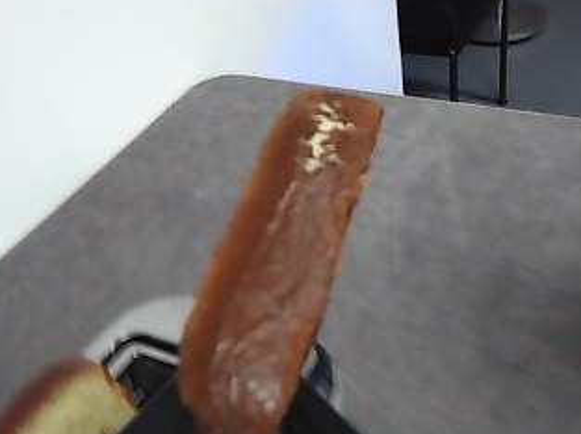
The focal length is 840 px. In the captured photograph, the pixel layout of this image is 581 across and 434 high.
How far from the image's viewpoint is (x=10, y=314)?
81.6 cm

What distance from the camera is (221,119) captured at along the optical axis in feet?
3.459

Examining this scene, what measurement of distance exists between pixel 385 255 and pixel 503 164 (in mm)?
182

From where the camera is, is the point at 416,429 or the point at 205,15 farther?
the point at 205,15

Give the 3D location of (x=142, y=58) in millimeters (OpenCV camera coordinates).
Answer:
(-183, -196, 1029)

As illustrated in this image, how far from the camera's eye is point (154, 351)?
485 mm

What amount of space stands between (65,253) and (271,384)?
812 millimetres

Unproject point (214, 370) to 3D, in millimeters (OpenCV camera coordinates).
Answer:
(-10, 19, 105)

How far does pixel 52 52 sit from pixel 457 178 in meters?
0.451

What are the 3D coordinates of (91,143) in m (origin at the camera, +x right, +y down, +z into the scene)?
(-0.235, -0.087, 0.985)

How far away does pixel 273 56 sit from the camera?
1310 millimetres

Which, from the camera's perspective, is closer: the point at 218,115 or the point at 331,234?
the point at 331,234

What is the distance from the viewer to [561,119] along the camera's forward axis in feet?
3.094

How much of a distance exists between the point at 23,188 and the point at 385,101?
1.443 feet

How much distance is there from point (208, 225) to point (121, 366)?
0.413 meters

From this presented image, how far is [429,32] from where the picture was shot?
2105 mm

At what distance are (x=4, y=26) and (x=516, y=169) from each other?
0.540m

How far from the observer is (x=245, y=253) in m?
0.111

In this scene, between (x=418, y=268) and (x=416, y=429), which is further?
(x=418, y=268)

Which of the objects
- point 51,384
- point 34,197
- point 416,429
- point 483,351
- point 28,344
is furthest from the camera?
point 34,197

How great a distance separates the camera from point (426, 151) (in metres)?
0.931

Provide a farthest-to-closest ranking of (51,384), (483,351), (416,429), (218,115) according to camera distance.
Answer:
(218,115) → (483,351) → (416,429) → (51,384)

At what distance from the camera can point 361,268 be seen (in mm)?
796
